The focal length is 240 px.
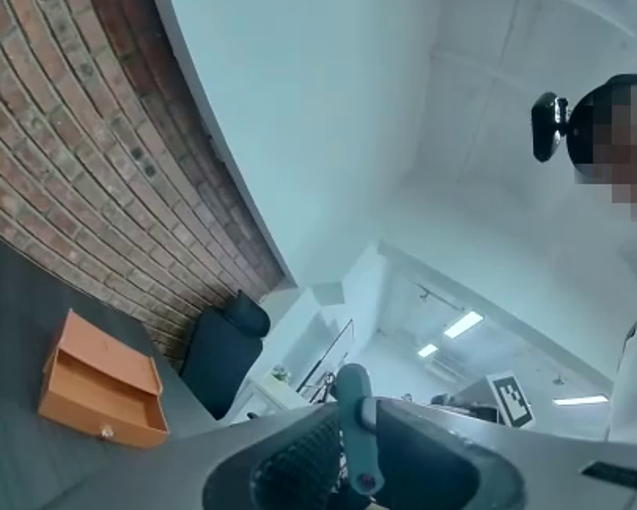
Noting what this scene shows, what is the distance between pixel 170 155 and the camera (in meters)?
0.719

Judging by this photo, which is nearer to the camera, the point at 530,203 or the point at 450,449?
the point at 450,449

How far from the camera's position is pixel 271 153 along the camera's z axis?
89.6cm

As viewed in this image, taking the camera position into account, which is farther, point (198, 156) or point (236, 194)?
point (236, 194)

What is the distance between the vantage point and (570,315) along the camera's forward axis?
121.7 cm

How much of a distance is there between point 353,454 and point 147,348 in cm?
86.7

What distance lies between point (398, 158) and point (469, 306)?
1.362 metres

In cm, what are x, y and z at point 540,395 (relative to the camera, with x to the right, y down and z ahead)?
(489.4, 303.6, 334.9)

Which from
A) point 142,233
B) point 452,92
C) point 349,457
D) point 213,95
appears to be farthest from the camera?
point 452,92

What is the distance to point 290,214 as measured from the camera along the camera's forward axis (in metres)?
1.172

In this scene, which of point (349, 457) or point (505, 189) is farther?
point (505, 189)

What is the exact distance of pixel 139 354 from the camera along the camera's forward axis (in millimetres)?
503

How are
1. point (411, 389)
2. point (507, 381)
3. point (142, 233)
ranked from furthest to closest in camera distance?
point (411, 389), point (142, 233), point (507, 381)

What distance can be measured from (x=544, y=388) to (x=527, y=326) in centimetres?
431.0

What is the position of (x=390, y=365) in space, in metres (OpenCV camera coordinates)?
(1.778, 2.771, 5.340)

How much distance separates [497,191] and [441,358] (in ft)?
15.576

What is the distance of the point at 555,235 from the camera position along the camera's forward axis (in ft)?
5.203

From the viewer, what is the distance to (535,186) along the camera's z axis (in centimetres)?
155.0

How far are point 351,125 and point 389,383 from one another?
5689 mm

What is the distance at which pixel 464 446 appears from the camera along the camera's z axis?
0.051m

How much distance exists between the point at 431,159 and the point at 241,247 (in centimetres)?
191.3

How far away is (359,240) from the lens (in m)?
1.726

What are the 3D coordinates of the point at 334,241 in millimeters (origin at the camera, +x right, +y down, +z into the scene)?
(111, -98, 1713)
